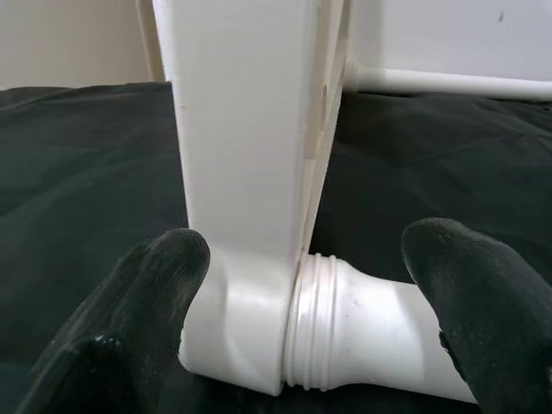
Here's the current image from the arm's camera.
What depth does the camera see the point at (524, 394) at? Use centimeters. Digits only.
5.9
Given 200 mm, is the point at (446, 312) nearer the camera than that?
Yep
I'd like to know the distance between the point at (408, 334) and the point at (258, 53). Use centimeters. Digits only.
9.9
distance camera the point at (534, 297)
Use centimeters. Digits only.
6.1
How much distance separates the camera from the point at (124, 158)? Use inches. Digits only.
11.6
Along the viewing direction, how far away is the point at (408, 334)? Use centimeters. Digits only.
11.4
